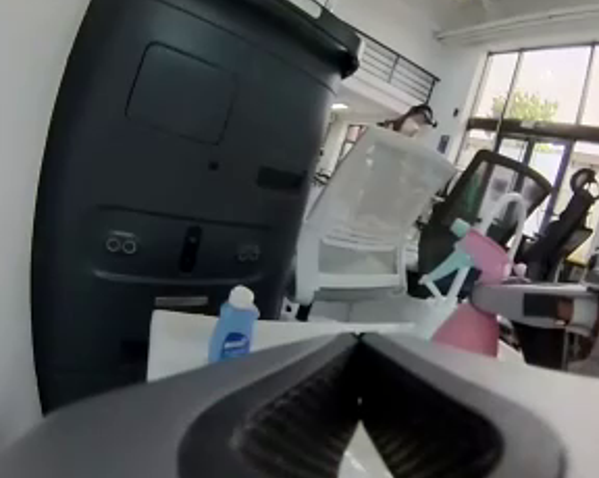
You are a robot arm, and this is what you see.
> Guess how far point 229,319 is from the lens.
(1) 19.9 centimeters
(2) 75.2 centimeters
(3) 38.7 centimeters
(4) 146.4 centimeters
3
> how far away is point 573,269 from the camera in this shot
(1) 636.4 centimeters
(2) 1264.3 centimeters
(3) 320.3 centimeters
3
> Point 256,206 — depth?
(1) 59.7 centimeters
(2) 106.0 centimeters
1
> Where along the depth axis is point 138,148, counting from the camera?
(1) 66.5 centimeters
(2) 148.5 centimeters
(3) 44.5 centimeters
(4) 99.4 centimeters
3
> Would point 441,256 be farther from the viewpoint than point 213,46?
(1) Yes
(2) No
1
